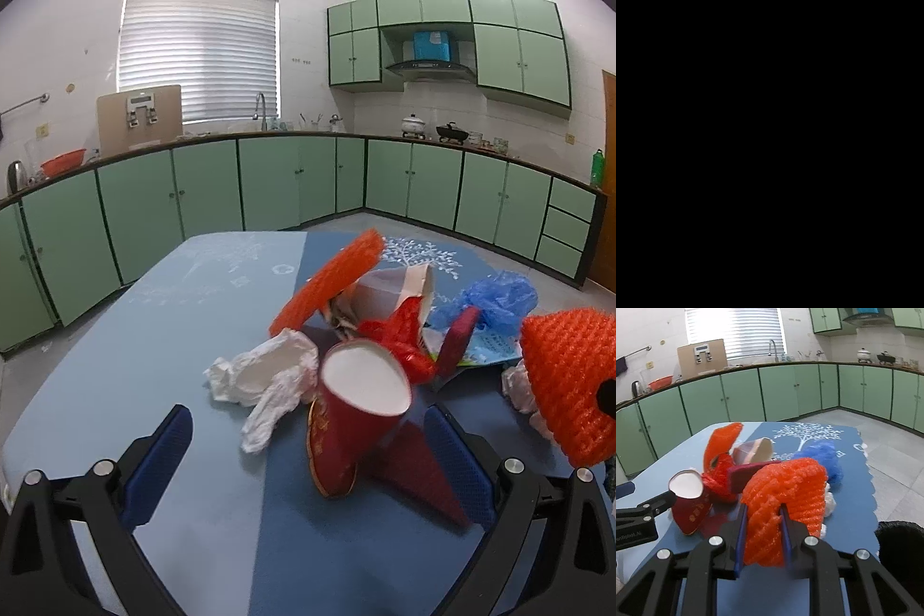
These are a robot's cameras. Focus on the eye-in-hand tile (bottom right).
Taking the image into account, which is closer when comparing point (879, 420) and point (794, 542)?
point (794, 542)

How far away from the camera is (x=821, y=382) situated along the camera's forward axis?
215.4cm

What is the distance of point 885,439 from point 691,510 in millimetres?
1798

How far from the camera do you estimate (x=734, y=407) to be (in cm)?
174.5

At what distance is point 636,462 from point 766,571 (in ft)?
5.928

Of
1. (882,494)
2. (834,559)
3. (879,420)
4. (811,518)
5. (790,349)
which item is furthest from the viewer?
(790,349)

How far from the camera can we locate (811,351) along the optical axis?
240.2 centimetres

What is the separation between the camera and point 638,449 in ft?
4.345

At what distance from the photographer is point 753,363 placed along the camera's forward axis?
1.938 m

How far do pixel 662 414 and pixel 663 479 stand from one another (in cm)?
131.7

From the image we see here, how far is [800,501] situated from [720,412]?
1.745 meters

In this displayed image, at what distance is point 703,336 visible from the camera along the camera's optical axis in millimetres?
1625

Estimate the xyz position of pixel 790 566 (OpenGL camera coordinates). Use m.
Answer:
(0.009, -0.046, -0.066)

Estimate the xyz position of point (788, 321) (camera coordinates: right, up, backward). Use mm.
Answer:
(311, 2205, -2007)

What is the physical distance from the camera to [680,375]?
163.7 cm

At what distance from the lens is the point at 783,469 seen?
125 millimetres

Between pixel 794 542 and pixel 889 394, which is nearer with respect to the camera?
pixel 794 542

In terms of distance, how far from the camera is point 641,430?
1.271m

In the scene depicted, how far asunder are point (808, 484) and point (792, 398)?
2.077 metres

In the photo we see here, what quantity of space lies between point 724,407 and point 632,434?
1.008 meters

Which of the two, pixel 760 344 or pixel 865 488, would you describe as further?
pixel 760 344

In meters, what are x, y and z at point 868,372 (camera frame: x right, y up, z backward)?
(1.306, 1.191, -1.771)

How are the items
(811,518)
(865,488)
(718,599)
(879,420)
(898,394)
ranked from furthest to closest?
(879,420)
(898,394)
(865,488)
(718,599)
(811,518)
